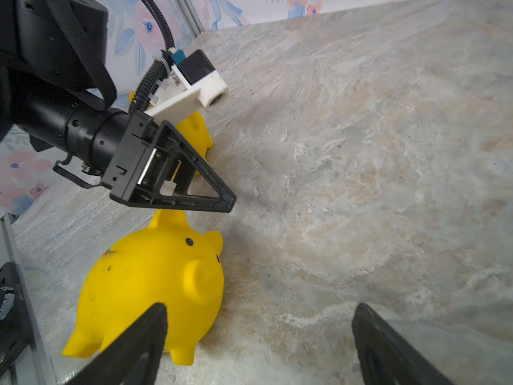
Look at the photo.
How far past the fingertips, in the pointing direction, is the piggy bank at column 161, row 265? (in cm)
5.5
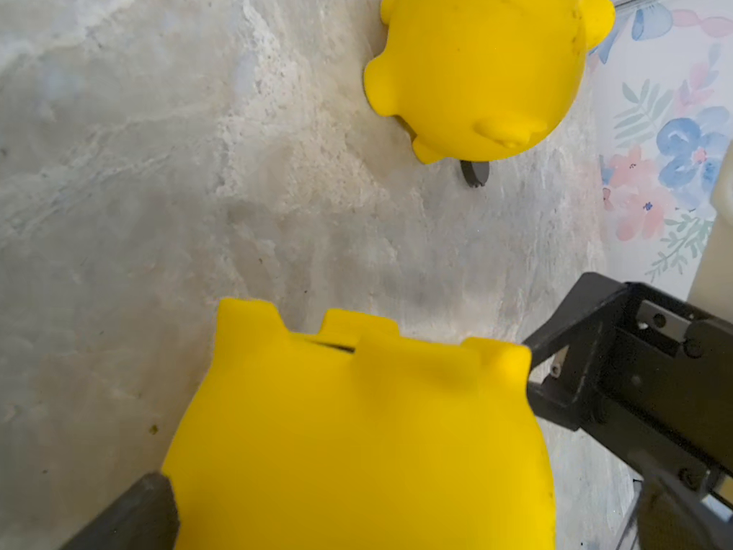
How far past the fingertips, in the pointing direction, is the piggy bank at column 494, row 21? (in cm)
15.9
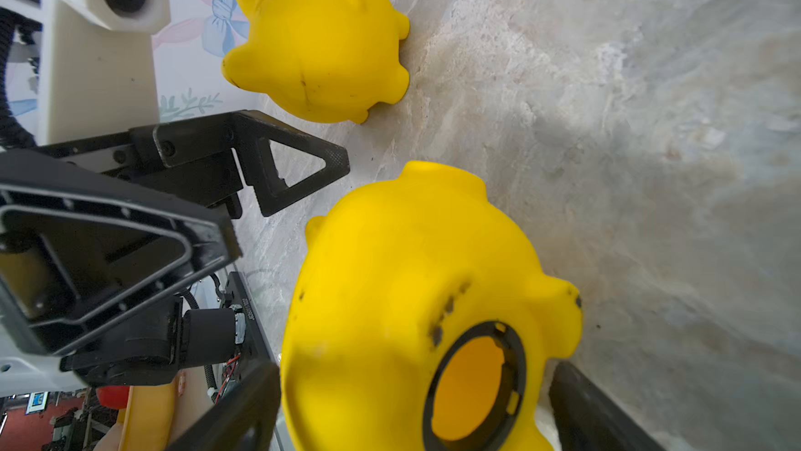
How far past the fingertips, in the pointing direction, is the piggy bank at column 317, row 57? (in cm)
15.5
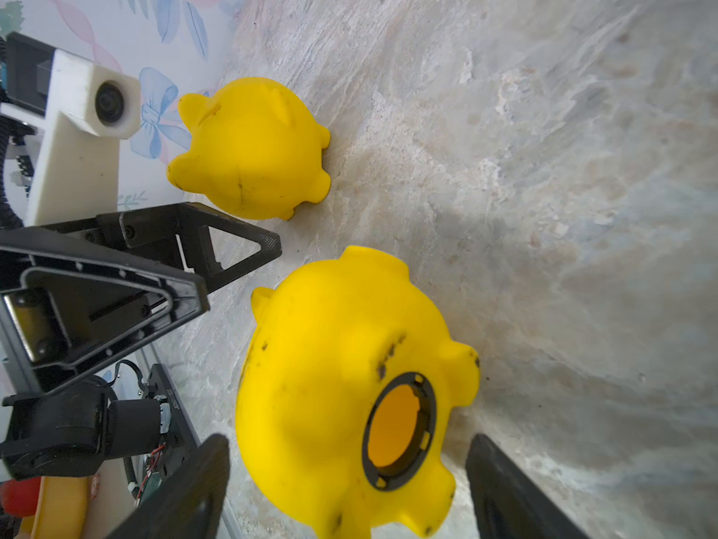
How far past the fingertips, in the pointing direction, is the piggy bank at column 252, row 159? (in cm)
18.4
